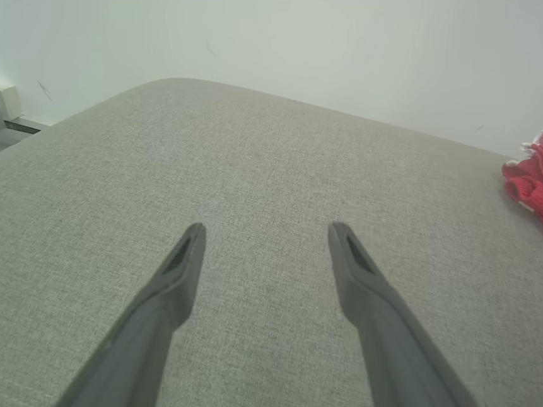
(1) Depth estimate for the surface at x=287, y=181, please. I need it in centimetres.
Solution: 29.0 cm
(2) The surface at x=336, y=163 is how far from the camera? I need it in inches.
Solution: 12.9 in
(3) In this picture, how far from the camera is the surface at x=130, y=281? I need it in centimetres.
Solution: 19.7 cm
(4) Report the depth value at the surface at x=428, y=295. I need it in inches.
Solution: 8.5 in
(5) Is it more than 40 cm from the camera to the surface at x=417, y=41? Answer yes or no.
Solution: yes
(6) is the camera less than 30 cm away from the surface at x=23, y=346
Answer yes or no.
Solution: yes
